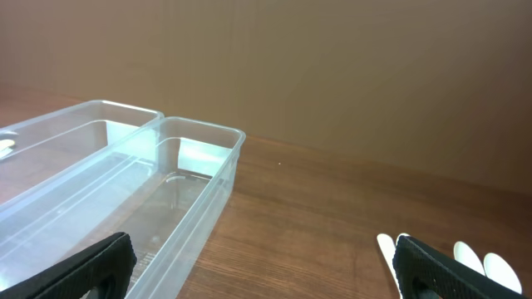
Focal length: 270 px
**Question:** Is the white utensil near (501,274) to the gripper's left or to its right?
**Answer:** right

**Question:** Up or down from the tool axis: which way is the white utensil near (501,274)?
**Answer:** down

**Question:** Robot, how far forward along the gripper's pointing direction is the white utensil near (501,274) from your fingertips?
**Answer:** 0.169m

